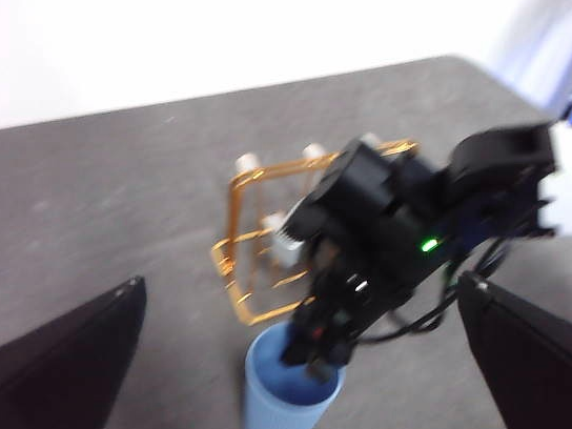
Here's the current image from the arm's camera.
Query: Is the fingertip distance to the upright cup shorter than 200 millimetres? Write 1 for yes and 0 for no.
Result: 0
